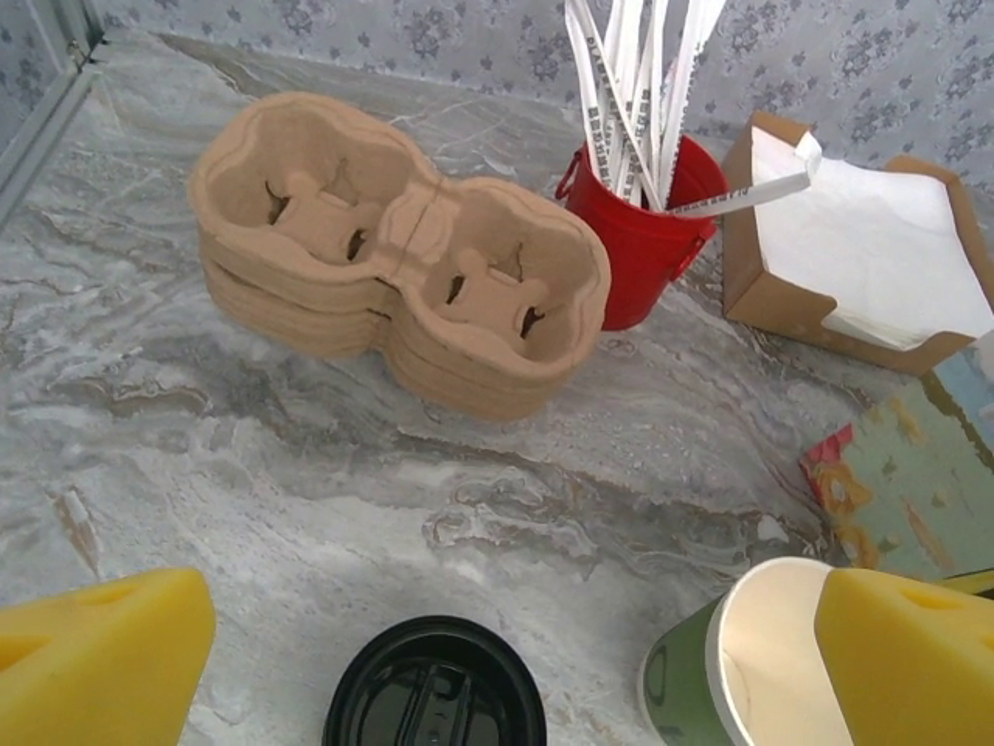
Q: With y growing downward, would a filter keeping objects whose y is greater than the y of the cardboard cup carriers keep the black lid?
A: yes
Q: With the camera's rightward direction counted as positive, is the sideways correction the gripper needs to line up with the cardboard cup carriers negative or positive?
A: negative
Q: If y grows downward from the top of the photo, does the black lid have a bigger y than the cardboard cup carriers?
A: yes
